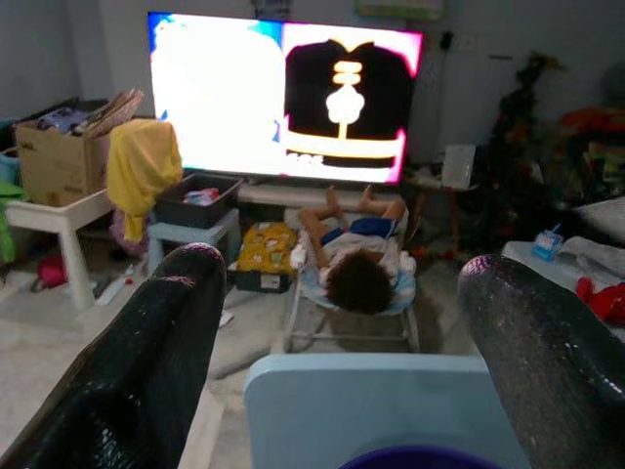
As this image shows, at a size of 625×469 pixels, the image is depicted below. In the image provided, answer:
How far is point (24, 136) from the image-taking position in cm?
131.0

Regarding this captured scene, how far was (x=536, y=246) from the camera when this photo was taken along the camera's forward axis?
107.5 cm

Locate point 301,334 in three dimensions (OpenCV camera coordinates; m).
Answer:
(-0.046, 0.349, 1.352)

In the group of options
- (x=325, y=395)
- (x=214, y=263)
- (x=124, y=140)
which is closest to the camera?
(x=214, y=263)

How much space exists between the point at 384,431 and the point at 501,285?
15.84 inches

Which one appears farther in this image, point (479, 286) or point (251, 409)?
point (251, 409)

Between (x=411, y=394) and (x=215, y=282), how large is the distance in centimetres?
38.9

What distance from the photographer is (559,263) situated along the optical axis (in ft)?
3.37

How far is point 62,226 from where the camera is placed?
1.30m

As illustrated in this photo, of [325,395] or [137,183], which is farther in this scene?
[137,183]

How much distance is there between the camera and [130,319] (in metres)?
0.07

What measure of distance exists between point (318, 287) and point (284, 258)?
1.286 feet

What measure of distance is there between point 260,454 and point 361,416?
0.12 m

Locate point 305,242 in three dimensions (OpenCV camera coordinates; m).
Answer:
(-0.034, 0.039, 1.419)

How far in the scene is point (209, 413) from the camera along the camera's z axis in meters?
1.08

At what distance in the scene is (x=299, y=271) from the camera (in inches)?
49.15

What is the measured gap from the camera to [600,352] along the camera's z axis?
0.206 ft

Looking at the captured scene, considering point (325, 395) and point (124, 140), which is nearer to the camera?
point (325, 395)

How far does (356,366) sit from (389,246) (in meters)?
1.02

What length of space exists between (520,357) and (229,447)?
1085mm

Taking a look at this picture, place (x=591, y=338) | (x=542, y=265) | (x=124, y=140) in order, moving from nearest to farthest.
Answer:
(x=591, y=338)
(x=542, y=265)
(x=124, y=140)

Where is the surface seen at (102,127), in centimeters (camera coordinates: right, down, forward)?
(-72.8, -35.6, 136.1)

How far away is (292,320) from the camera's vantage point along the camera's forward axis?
4.196 feet
